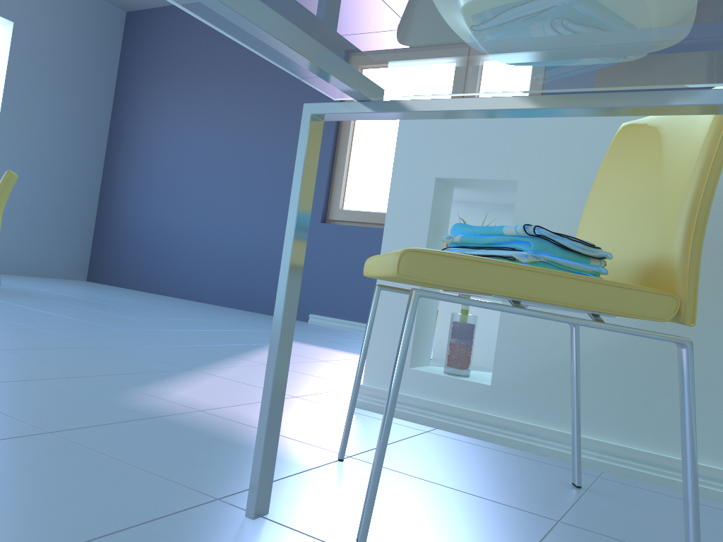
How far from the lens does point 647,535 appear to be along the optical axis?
97 cm

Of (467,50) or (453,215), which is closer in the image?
(467,50)

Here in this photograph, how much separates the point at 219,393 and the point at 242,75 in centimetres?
389

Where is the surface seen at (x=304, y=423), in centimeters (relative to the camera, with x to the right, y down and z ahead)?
(-13, 34, 140)

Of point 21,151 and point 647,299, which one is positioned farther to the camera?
point 21,151

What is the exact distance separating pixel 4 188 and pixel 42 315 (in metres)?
1.39

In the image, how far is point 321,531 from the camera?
2.67ft

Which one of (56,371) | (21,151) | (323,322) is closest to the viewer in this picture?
(56,371)

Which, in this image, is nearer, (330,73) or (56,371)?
(330,73)

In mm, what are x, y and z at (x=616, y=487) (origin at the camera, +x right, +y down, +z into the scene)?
(498, 423, 1225)

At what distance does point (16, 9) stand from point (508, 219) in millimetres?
4775

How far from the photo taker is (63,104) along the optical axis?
17.5ft

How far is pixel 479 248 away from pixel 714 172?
0.33m

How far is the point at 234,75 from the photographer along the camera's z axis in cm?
501

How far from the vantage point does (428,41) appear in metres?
0.64

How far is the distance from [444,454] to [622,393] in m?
0.41

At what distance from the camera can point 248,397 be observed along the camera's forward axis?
62.4 inches

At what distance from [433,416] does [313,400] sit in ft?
1.08

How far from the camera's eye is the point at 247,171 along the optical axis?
4.84m

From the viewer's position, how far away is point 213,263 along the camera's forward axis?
194 inches

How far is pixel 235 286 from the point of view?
4.80 metres

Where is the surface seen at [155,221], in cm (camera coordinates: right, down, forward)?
(-175, -42, 531)

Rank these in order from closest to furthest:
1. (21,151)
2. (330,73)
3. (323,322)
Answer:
(330,73), (323,322), (21,151)
